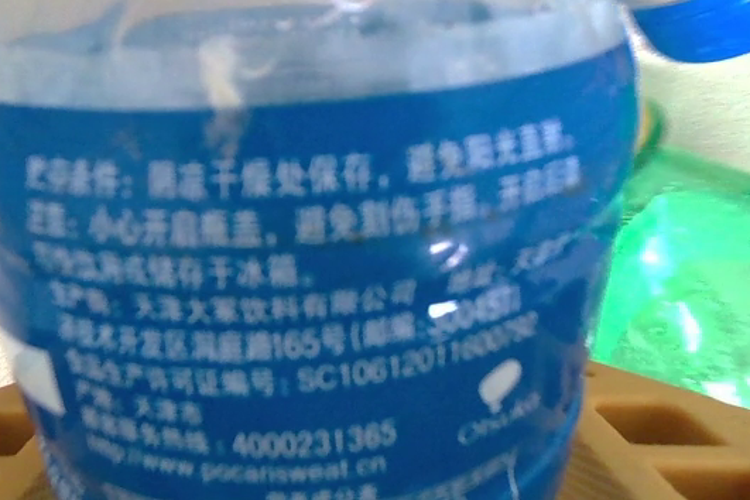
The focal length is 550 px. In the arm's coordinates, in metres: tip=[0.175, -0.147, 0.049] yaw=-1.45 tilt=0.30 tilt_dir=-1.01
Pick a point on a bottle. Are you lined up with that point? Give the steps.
Bottle: at (247, 298)
Where the gripper would land: (275, 273)
Gap right in the image ≈ -0.015 m
Gap up in the image ≈ 0.035 m, ignoring height (the point only appears below the landing spot because of the viewpoint)
Image right, in the arm's axes = (cos(yaw), sin(yaw)) = (cos(-1.45), sin(-1.45)) = (0.121, -0.993)
Image up, in the arm's axes = (-sin(yaw), cos(yaw)) = (0.993, 0.121)
Move = gap right * image right + gap up * image up = -0.015 * (0.121, -0.993) + 0.035 * (0.993, 0.121) = (0.033, 0.019) m
New position = tip + move = (0.175, -0.147) + (0.033, 0.019) = (0.208, -0.128) m
Distance to move = sqrt(0.033^2 + 0.019^2) = 0.038 m
Lined up (within 0.02 m)? 0.038 >= 0.02, so no
